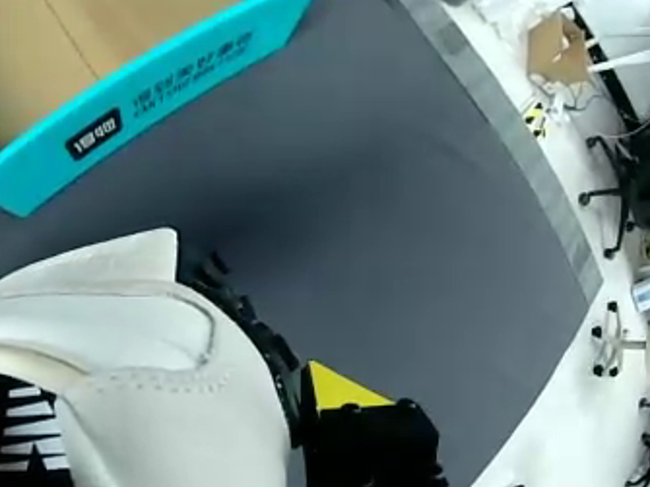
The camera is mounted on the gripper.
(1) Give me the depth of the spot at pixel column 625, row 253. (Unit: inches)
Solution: About 81.7 in.
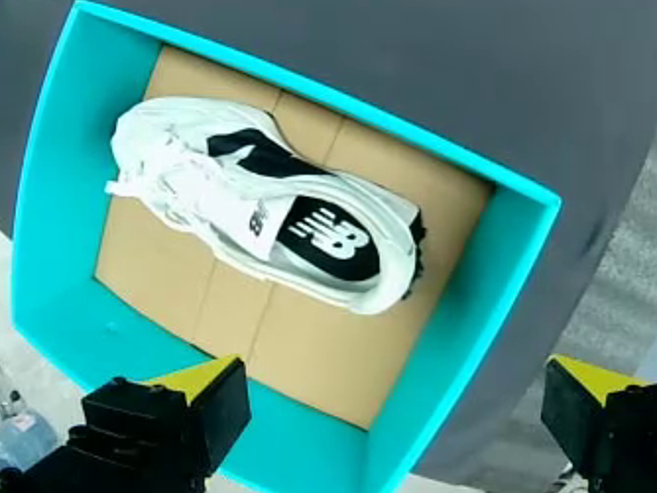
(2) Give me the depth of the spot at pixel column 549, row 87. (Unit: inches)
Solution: About 12.3 in.
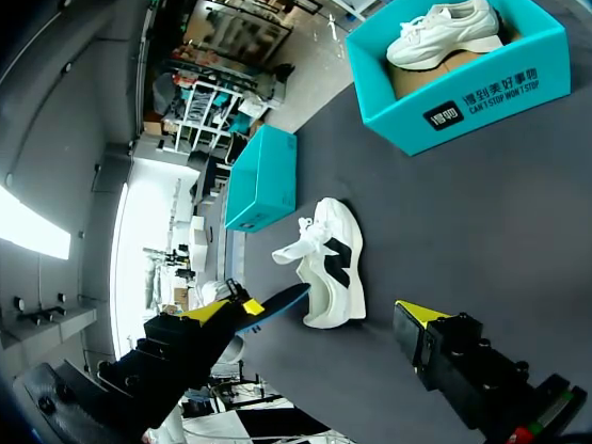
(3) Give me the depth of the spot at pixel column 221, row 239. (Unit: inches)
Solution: About 63.0 in.
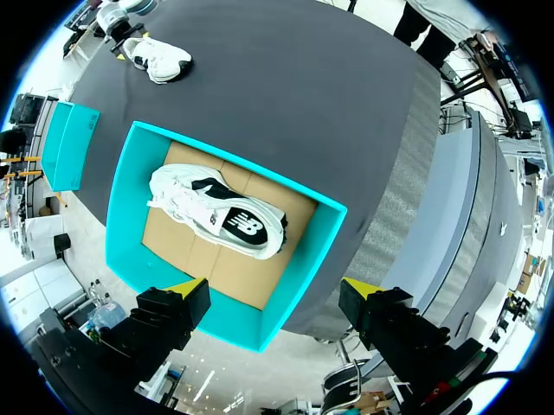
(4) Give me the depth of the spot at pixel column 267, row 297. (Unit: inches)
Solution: About 15.4 in.
